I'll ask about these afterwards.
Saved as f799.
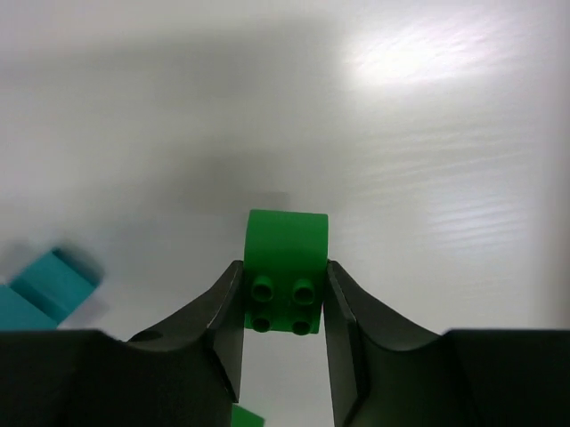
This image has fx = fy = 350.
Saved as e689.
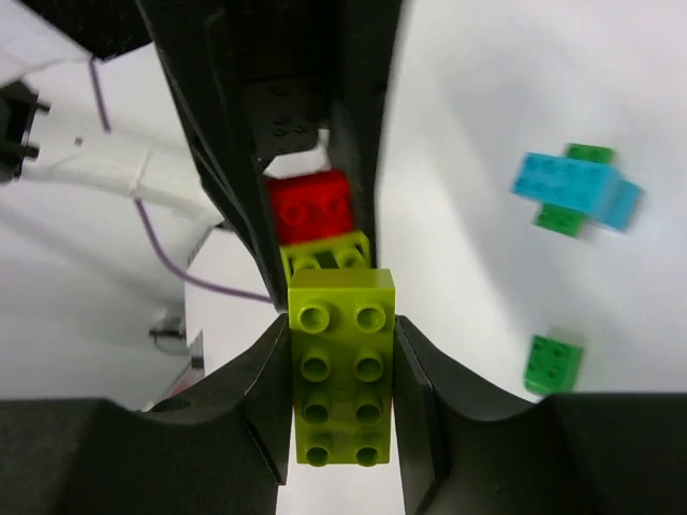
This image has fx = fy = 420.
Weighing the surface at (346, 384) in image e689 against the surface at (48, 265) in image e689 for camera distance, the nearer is the surface at (346, 384) in image e689.
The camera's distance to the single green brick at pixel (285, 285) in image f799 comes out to 13.3 centimeters.
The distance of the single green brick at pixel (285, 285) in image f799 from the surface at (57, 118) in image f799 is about 14.6 centimeters.
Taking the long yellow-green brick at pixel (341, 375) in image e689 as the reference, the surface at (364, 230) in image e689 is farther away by 4.2 centimeters.
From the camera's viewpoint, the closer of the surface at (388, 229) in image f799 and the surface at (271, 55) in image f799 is the surface at (271, 55) in image f799.
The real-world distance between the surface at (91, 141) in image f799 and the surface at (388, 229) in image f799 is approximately 16.4 centimeters.
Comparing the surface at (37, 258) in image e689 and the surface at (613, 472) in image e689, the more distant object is the surface at (37, 258) in image e689.
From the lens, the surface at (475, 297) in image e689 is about 39.5 centimeters away.
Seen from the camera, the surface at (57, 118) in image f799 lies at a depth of 17.7 centimeters.
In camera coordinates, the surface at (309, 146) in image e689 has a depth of 20.9 centimeters.
